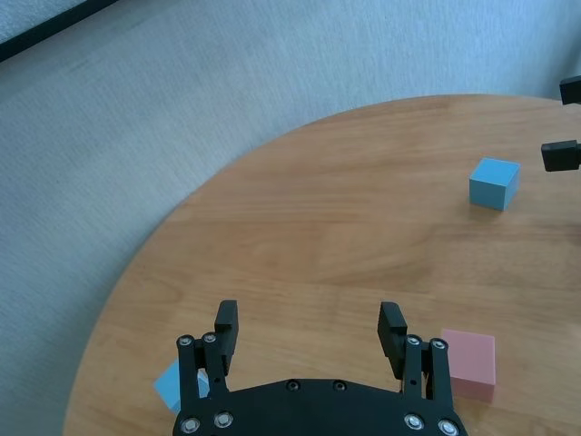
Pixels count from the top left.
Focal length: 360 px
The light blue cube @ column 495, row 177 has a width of 4.3 cm.
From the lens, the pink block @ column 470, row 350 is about 21.3 cm away.
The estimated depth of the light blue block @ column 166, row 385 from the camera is 27.0 cm.
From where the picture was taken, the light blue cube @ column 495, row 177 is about 29.9 cm away.
